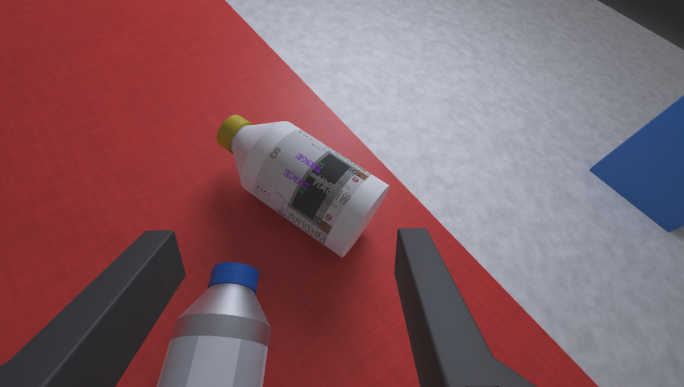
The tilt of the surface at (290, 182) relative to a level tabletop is 44 deg.
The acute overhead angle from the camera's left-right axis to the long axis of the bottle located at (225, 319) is 89 deg.
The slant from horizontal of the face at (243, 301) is 43 deg.
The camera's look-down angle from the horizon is 54 deg.
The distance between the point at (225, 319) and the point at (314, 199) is 9.2 centimeters.
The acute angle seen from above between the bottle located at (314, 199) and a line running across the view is 33 deg.
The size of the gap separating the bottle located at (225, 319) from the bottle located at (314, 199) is 4.5 centimeters.
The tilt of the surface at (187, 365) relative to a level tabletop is 21 deg.
